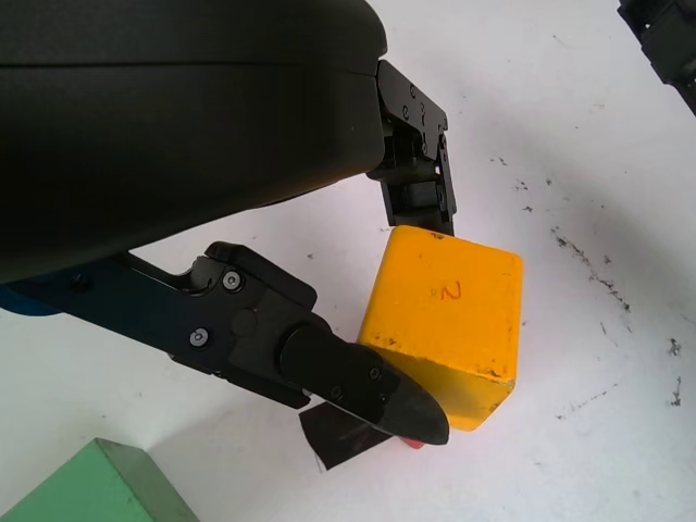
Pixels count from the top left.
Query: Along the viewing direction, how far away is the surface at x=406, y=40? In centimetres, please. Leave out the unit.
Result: 32.5
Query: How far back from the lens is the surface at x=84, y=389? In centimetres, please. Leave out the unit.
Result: 21.0
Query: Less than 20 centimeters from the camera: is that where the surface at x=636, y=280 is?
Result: No
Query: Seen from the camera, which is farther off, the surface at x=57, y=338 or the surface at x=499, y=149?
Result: surface at x=499, y=149
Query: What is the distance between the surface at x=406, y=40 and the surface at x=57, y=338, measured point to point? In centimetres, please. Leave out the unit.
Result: 30.4
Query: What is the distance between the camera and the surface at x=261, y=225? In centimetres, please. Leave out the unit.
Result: 24.7
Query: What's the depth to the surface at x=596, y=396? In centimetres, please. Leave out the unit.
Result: 22.1
